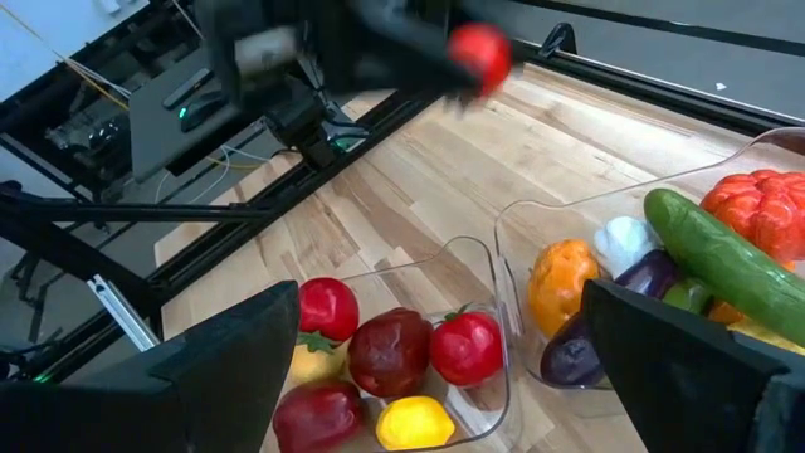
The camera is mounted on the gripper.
The move that takes the tool tip to the red tomato at (x=466, y=344), in its own frame, is 3.7 cm to the right, 15.8 cm down and 19.5 cm forward.
Ignoring sideways offset, the green cucumber at (x=717, y=257) is ahead of the fingertips along the tool axis by 15.8 cm.
In this image, the green cucumber at (x=717, y=257) sits on the gripper's right.
